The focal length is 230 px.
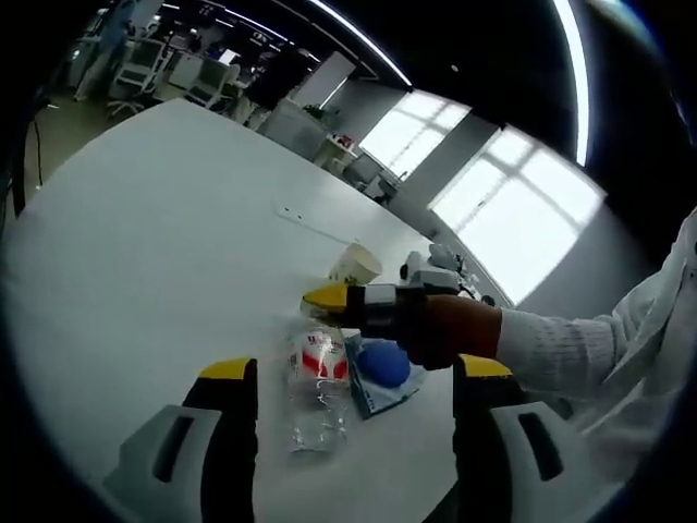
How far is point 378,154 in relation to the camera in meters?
3.986

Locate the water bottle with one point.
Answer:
[316,387]

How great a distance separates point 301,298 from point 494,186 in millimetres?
2883

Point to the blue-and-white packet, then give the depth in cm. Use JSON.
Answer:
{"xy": [389, 397], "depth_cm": 26.4}

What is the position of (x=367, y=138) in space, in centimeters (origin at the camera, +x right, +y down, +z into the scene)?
(24.8, -250.1, 432.8)

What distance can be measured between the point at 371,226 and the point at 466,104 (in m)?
3.532

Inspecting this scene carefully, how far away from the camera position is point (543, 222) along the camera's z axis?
185.4 cm

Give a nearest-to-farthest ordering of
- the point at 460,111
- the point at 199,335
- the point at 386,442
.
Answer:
the point at 199,335
the point at 386,442
the point at 460,111

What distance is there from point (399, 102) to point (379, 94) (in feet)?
2.886

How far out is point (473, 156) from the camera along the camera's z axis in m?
2.597

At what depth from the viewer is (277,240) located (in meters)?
0.380

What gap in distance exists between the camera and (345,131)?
4916 millimetres

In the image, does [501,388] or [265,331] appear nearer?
[501,388]

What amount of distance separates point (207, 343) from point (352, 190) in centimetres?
106.5

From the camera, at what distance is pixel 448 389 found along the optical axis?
384 millimetres

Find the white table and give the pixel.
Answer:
(142, 251)

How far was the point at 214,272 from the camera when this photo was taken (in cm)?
23.7

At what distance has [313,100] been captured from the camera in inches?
184.29

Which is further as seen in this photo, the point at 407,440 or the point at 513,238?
the point at 513,238

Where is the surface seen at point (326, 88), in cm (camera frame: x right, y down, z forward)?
(-74.0, -426.0, 456.5)
